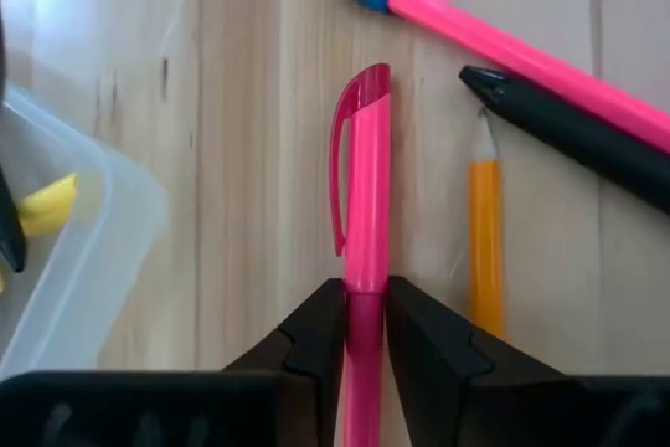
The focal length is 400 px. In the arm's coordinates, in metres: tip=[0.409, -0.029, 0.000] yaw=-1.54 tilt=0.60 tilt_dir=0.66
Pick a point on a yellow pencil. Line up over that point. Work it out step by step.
Yellow pencil: at (485, 242)
Spot straight below the gripper: (367, 298)
Offset right in the image ≈ 0.030 m
Offset up in the image ≈ 0.014 m
Image right, in the arm's axes = (cos(yaw), sin(yaw)) = (cos(-1.54), sin(-1.54)) = (0.031, -1.000)
Image up, in the arm's axes = (-sin(yaw), cos(yaw)) = (1.000, 0.031)
Move = offset right * image right + offset up * image up = 0.030 * (0.031, -1.000) + 0.014 * (1.000, 0.031) = (0.015, -0.030) m
New position = tip + move = (0.409, -0.029) + (0.015, -0.030) = (0.424, -0.059) m
Length of the move = sqrt(0.015^2 + (-0.030)^2) = 0.034 m
Lined up already (within 0.02 m)? 0.034 >= 0.02, so no
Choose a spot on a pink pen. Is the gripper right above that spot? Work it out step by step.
Pink pen: at (364, 186)
Spot straight below the gripper: (367, 298)
Offset right in the image ≈ 0.003 m
Offset up in the image ≈ 0.028 m
Image right, in the arm's axes = (cos(yaw), sin(yaw)) = (cos(-1.54), sin(-1.54)) = (0.031, -1.000)
Image up, in the arm's axes = (-sin(yaw), cos(yaw)) = (1.000, 0.031)
Move = offset right * image right + offset up * image up = 0.003 * (0.031, -1.000) + 0.028 * (1.000, 0.031) = (0.028, -0.002) m
New position = tip + move = (0.409, -0.029) + (0.028, -0.002) = (0.437, -0.031) m
Length of the move = sqrt(0.028^2 + (-0.002)^2) = 0.028 m
Lined up (within 0.02 m)? 0.028 >= 0.02, so no
